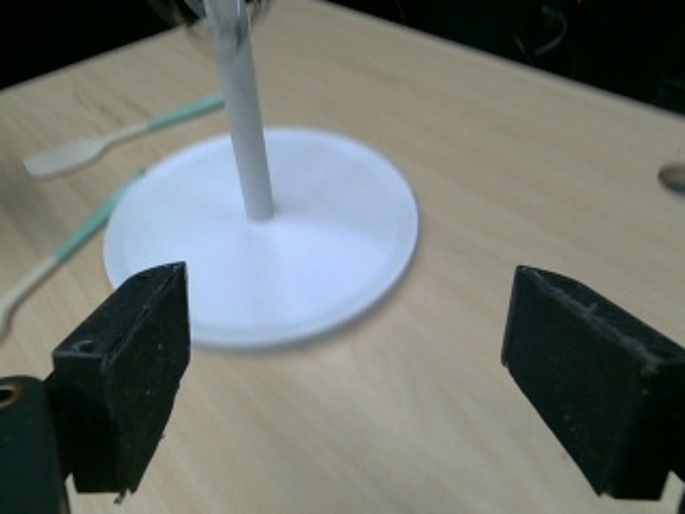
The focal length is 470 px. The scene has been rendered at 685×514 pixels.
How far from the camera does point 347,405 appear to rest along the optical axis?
233 millimetres

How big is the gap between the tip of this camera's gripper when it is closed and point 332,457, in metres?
0.134

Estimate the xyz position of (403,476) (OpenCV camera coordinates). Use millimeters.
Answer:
(27, 98, 211)

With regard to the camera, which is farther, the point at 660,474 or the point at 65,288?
the point at 65,288

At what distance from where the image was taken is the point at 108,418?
62 mm

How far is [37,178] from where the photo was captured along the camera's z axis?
356 mm

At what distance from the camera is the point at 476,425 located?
0.748 feet

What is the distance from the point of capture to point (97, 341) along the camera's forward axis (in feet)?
0.208

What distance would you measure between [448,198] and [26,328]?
287 millimetres

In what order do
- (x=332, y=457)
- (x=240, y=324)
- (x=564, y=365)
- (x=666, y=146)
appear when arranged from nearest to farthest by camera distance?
(x=564, y=365) < (x=332, y=457) < (x=240, y=324) < (x=666, y=146)

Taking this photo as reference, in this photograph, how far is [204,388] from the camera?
0.775 ft

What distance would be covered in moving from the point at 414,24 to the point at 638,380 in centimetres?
158.4

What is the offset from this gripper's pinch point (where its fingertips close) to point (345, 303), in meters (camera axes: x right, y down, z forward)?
(0.003, 0.019, 0.149)

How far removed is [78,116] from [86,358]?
1.461ft

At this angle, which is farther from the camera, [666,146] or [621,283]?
[666,146]

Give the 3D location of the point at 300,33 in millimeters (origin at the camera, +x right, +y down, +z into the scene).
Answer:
(-50, -264, 545)

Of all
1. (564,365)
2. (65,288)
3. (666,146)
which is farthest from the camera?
(666,146)

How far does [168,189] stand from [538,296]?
0.975 ft

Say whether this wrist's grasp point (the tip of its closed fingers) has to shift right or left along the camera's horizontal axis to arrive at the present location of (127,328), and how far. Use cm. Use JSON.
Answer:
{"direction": "left", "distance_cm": 3.1}

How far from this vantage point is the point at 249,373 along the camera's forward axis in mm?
243

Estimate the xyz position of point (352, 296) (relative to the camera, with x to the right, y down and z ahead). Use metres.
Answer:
(0.005, 0.022, 0.265)

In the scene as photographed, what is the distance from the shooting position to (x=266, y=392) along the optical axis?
9.29 inches

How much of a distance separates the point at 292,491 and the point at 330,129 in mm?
292

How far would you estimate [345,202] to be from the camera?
0.322 meters

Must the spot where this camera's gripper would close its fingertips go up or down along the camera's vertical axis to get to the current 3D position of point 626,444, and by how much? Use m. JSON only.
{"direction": "down", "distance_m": 0.021}

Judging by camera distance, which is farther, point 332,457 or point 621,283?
point 621,283

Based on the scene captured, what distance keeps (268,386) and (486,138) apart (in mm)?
274
